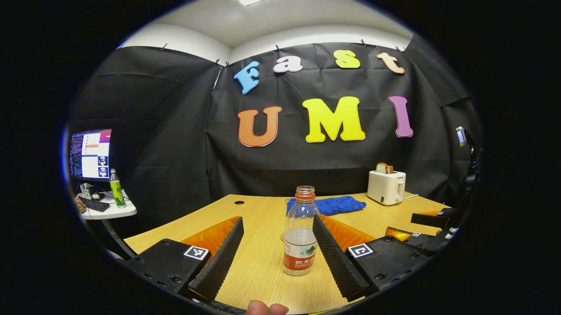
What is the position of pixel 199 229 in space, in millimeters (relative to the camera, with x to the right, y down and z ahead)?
(-272, 262, 366)

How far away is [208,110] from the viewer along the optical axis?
3.023ft

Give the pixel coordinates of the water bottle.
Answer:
[300,236]

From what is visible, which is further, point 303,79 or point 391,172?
point 303,79

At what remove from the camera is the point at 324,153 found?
716 millimetres

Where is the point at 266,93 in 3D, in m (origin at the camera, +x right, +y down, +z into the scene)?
(-0.085, -0.517, 0.842)

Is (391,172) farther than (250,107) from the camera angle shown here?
No

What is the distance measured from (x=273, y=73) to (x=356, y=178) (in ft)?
3.190

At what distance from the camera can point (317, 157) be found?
2.372 feet

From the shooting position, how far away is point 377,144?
0.648 m

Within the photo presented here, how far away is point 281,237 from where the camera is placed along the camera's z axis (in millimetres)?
352

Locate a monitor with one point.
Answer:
(90, 154)

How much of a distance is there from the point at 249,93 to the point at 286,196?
2.741ft

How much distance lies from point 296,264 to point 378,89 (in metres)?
1.064

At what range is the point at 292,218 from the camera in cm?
19.0

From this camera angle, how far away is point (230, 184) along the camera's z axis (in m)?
0.890

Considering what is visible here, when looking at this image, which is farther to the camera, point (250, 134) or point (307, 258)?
point (250, 134)

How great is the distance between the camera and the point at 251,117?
84.6 cm

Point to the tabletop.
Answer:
(258, 271)

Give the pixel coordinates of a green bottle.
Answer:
(115, 189)

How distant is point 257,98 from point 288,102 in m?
0.231
